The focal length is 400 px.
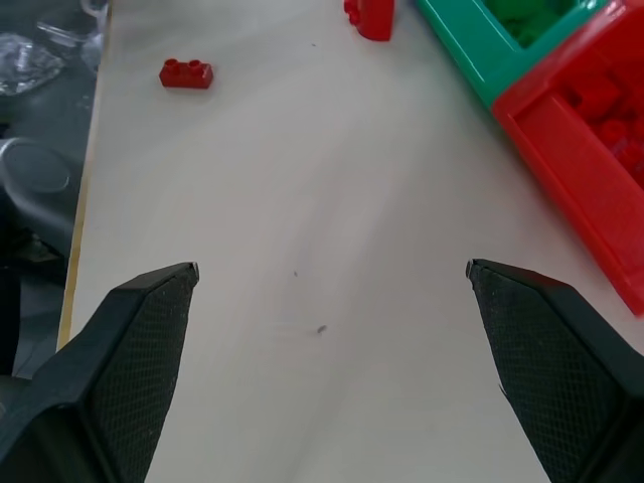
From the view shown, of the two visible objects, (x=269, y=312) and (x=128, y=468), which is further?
(x=269, y=312)

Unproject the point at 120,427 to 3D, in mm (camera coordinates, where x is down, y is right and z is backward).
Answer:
(29, -31, -61)

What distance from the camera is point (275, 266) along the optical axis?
195 millimetres

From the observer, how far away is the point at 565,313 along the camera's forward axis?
0.07 metres

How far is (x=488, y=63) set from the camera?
0.22 m

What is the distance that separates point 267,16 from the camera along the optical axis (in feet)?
1.01

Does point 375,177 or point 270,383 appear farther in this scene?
point 375,177

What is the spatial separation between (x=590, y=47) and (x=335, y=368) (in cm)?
18.6

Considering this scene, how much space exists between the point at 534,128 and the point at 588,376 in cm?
17.0

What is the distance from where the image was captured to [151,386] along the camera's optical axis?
0.236 ft

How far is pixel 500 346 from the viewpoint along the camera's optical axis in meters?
0.09

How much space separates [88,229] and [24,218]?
9.51 inches

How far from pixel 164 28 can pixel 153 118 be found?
0.10m

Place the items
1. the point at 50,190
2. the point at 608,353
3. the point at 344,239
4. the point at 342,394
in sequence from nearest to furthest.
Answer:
the point at 608,353 → the point at 342,394 → the point at 344,239 → the point at 50,190

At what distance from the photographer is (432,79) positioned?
0.26 metres

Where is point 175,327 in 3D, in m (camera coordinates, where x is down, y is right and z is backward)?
(0.019, -0.031, -0.085)

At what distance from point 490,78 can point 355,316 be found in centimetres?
15.0

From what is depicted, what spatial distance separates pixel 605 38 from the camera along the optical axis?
179 millimetres

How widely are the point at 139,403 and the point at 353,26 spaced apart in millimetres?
305

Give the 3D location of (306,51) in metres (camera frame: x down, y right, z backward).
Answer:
(-0.136, -0.008, -0.285)

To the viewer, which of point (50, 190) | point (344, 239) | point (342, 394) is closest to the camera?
point (342, 394)

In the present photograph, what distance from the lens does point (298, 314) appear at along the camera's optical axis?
18.2cm

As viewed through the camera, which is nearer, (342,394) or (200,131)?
(342,394)
